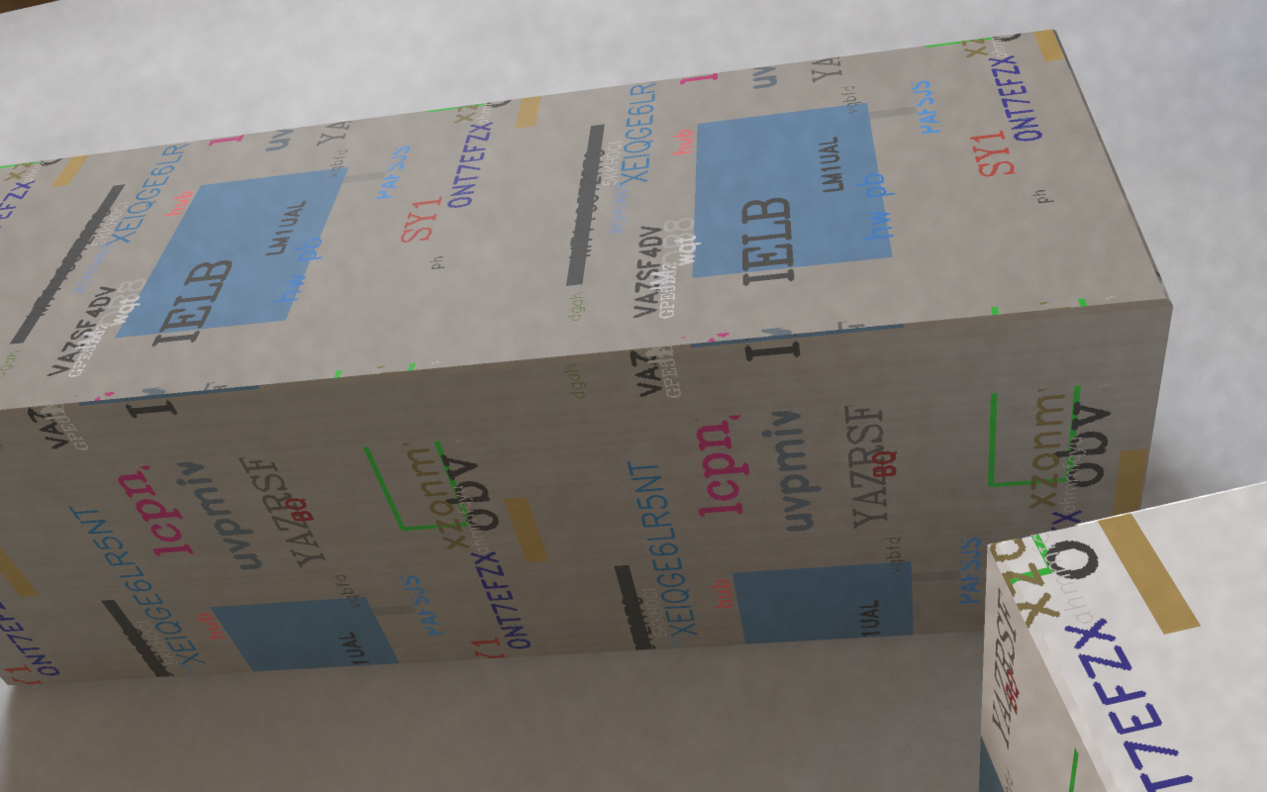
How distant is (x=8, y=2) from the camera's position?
31.04 inches

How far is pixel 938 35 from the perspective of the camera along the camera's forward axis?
1.210 feet

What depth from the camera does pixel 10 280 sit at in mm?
217

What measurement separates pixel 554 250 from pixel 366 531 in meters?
0.056

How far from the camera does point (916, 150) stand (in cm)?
19.8

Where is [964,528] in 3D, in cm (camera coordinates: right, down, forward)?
(5.3, 2.1, 19.4)

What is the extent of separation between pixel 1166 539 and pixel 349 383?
112 mm

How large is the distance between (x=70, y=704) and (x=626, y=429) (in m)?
0.133

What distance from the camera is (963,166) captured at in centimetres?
19.2

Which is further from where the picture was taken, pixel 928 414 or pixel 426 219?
pixel 426 219

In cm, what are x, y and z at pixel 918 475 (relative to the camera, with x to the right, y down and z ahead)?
(4.4, 1.2, 18.7)

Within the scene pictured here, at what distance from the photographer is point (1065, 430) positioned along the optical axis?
0.178 meters

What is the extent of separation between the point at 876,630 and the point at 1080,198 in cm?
8.1

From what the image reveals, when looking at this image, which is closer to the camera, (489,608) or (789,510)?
(789,510)

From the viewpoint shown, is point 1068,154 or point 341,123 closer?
point 1068,154

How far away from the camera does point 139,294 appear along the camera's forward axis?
0.206m

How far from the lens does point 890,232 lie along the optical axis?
18.3 cm
